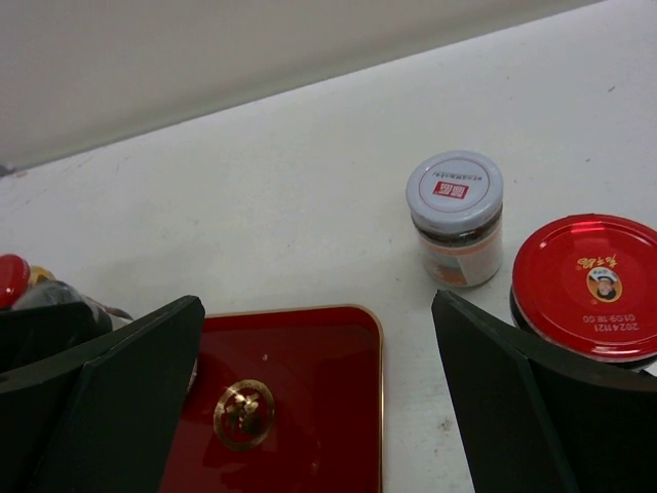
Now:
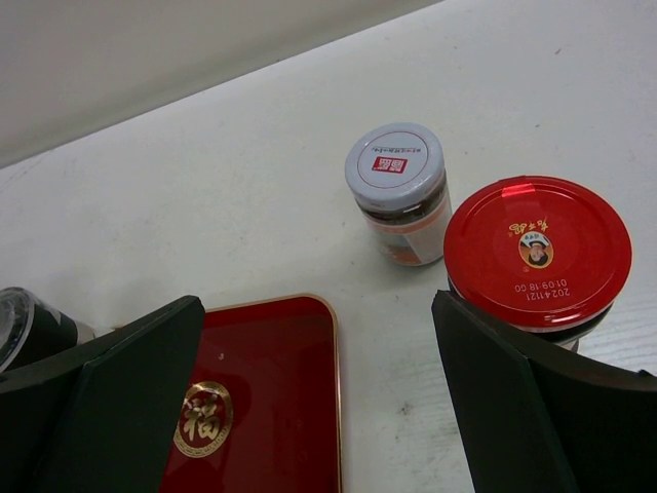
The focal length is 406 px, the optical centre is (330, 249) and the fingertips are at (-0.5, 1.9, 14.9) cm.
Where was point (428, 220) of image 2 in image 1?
[481, 245]
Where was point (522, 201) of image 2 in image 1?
[591, 238]
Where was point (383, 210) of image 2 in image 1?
[441, 232]
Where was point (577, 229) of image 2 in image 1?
[646, 269]
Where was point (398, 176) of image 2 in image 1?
[459, 201]
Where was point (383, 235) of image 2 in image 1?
[436, 255]
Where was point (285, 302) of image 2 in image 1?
[330, 310]
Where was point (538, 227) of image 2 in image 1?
[607, 263]
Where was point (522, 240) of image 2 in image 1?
[590, 274]
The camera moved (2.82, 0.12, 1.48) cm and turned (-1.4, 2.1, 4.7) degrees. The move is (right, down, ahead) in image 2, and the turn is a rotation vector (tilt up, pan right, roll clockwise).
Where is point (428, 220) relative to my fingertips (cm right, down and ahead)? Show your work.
Match in image 1: (481, 245)
Lens distortion: small
Without the rotation = (481, 245) rotated by (1.4, -2.1, -4.7) degrees = (463, 224)
Parallax in x = 463 - 428 = 35 px
Pixels from centre = 463 - 330 = 133 px
Depth = (focal length · move right - pixels from centre · move ahead) / parallax = (406 · 2.82 - 133 · 1.48) / 35 = (1144.92 - 196.84) / 35 = 948.08 / 35 = 27.1 cm
Right of the camera = (x - centre x) · depth / focal length = (428 - 330) · 27.1 / 406 = 6.5 cm
Down from the camera = (y - centre y) · depth / focal length = (220 - 249) · 27.1 / 406 = -1.9 cm
Offset = (right, down, depth) - fingertips = (6.5, -1.9, 27.1) - (-0.5, 1.9, 14.9) = (7.0, -3.8, 12.2) cm
Would the fingertips close on that exact spot? no
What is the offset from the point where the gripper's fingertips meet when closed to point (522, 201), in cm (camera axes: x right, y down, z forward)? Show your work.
Match in image 1: (591, 238)
Lens distortion: small
Without the rotation = (591, 238) rotated by (1.4, -2.1, -4.7) degrees = (569, 208)
Parallax in x = 569 - 522 = 47 px
Pixels from centre = 569 - 330 = 239 px
Depth = (focal length · move right - pixels from centre · move ahead) / parallax = (406 · 2.82 - 239 · 1.48) / 47 = (1144.92 - 353.72) / 47 = 791.2 / 47 = 16.8 cm
Right of the camera = (x - centre x) · depth / focal length = (522 - 330) · 16.8 / 406 = 7.9 cm
Down from the camera = (y - centre y) · depth / focal length = (201 - 249) · 16.8 / 406 = -2.0 cm
Offset = (right, down, depth) - fingertips = (7.9, -2.0, 16.8) - (-0.5, 1.9, 14.9) = (8.4, -3.9, 1.9) cm
Would the fingertips close on that exact spot? no
